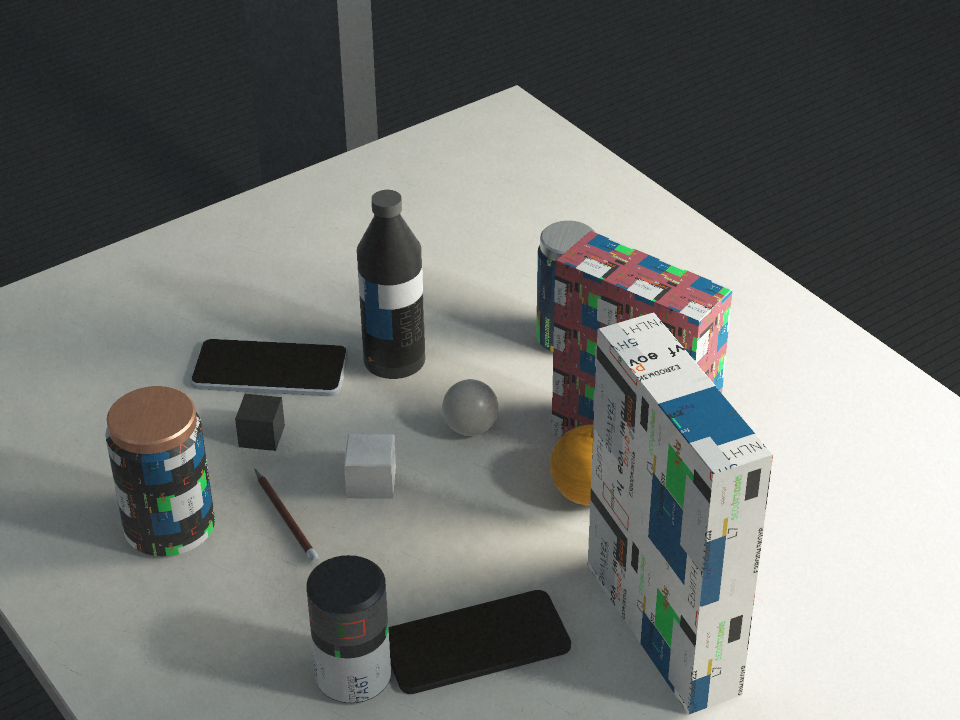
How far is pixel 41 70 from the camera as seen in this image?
4073mm

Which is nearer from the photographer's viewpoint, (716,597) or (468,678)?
(716,597)

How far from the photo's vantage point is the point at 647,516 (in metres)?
1.517

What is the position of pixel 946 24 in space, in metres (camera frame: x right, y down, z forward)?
(1.077, -0.775, 4.196)

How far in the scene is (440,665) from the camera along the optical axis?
5.211 ft

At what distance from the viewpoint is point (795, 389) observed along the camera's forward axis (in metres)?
1.879

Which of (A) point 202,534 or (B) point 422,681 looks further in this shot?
(A) point 202,534

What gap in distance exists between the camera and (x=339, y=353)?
1917 millimetres

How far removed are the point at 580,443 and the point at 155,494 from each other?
39.7 centimetres

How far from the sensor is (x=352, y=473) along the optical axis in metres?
1.738

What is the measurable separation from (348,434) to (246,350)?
0.213 m

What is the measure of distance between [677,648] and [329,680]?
297 millimetres

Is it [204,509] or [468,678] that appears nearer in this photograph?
[468,678]

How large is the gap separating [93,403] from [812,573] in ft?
2.450

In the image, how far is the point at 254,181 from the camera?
12.234 feet

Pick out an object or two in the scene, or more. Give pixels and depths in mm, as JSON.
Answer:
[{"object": "cube", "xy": [260, 422], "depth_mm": 1792}, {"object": "pen", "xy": [287, 518], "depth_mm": 1730}]

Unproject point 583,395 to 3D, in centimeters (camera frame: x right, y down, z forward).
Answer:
(10.1, 3.5, 176.7)

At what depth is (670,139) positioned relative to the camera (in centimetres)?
383.6
